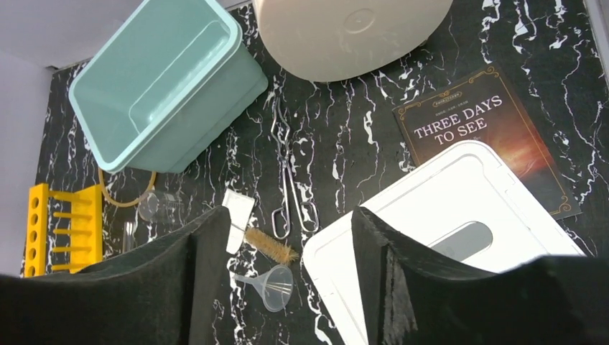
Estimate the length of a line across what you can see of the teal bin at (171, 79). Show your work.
Physical size ≈ 28.9 cm
Edges: (94, 154), (232, 17)
Size in pixels = sqrt((232 - 94)^2 + (154 - 17)^2) = 194 px
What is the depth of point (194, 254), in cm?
10.1
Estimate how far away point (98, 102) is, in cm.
55.2
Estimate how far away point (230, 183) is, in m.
0.542
